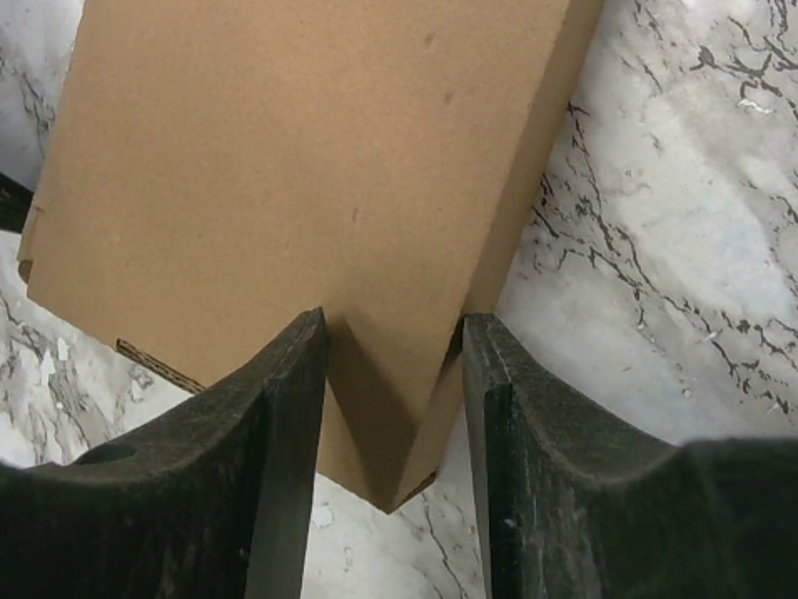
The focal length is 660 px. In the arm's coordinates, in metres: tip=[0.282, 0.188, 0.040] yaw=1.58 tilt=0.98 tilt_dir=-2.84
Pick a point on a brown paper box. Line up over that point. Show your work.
Brown paper box: at (334, 32)
Where the gripper would land: (395, 323)
Gap right in the picture ~ -0.012 m
Gap up in the picture ~ 0.066 m
Picture right, in the arm's axes = (cos(yaw), sin(yaw)) = (cos(1.58), sin(1.58)) = (-0.009, 1.000)
Picture up, in the arm's axes = (-sin(yaw), cos(yaw)) = (-1.000, -0.009)
Move = gap right * picture right + gap up * picture up = -0.012 * (-0.009, 1.000) + 0.066 * (-1.000, -0.009) = (-0.066, -0.013) m
Target = tip + move = (0.282, 0.188) + (-0.066, -0.013) = (0.216, 0.175) m
Distance to move = sqrt((-0.066)**2 + (-0.013)**2) = 0.067 m
Lined up before the move (within 0.02 m)? 0.067 >= 0.02, so no
